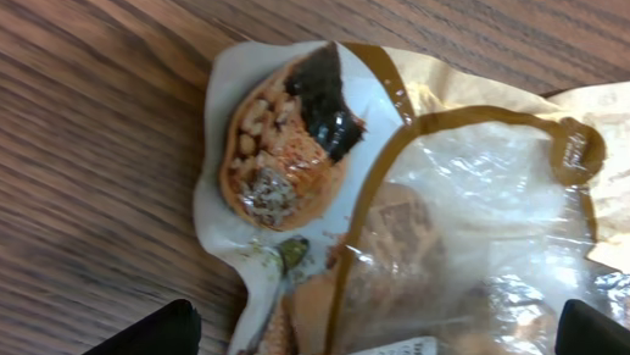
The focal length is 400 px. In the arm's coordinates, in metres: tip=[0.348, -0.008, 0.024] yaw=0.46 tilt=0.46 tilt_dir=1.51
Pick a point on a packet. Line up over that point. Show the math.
Packet: pixel (403, 229)
Where the gripper would land: (349, 289)
Error right in the picture ≈ 0.017 m
Error up in the picture ≈ 0.017 m
Picture right, in the arm's axes = (cos(yaw), sin(yaw)) = (cos(0.46), sin(0.46)) = (0.896, 0.444)
Picture up, in the arm's axes = (-sin(yaw), cos(yaw)) = (-0.444, 0.896)
Move = error right × picture right + error up × picture up = 0.017 × (0.896, 0.444) + 0.017 × (-0.444, 0.896) = (0.008, 0.023) m
New position = tip + move = (0.348, -0.008) + (0.008, 0.023) = (0.356, 0.015) m
Length of the move = √(0.008² + 0.023²) = 0.024 m
Lined up already (within 0.02 m)? 0.024 ≥ 0.02, so no
